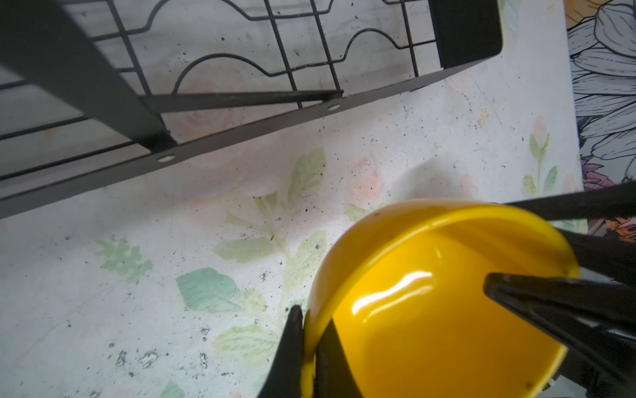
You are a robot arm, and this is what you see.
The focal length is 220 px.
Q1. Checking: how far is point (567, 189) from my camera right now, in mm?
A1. About 388mm.

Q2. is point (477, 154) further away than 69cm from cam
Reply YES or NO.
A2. NO

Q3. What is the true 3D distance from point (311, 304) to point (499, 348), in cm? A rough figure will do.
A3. Estimated: 11cm.

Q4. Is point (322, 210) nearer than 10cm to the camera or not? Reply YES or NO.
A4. NO

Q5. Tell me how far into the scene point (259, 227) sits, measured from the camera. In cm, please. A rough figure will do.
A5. About 18cm.

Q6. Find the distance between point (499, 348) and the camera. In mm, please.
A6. Roughly 112mm.

